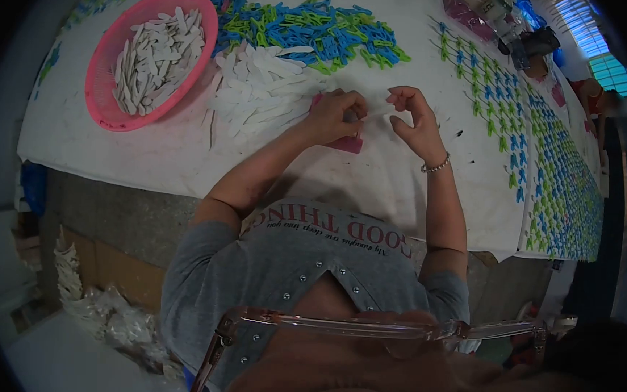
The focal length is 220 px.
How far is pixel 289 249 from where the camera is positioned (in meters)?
0.240

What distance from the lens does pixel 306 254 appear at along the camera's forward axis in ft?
0.781

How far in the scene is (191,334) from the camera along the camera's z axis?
0.152 meters

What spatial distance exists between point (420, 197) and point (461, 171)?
152 mm

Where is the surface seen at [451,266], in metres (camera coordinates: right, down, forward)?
(0.228, 0.114, 0.305)

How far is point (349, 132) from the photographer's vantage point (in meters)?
0.365

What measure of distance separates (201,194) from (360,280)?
0.360 meters

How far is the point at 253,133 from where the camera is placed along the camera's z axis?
0.415 m

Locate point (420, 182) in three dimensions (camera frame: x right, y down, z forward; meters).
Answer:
(0.239, -0.032, 0.460)

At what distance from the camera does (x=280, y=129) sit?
16.61 inches

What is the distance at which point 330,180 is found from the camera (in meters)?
0.437

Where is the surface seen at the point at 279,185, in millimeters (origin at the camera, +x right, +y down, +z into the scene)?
(-65, -20, 426)

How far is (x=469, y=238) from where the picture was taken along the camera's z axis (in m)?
0.488

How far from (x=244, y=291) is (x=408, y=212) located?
386 millimetres

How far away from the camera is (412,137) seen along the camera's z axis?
0.307 meters

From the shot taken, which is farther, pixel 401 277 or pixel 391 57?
pixel 391 57

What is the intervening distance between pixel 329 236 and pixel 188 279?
168 millimetres

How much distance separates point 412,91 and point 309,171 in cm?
24.0

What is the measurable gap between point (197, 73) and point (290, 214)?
0.310 m
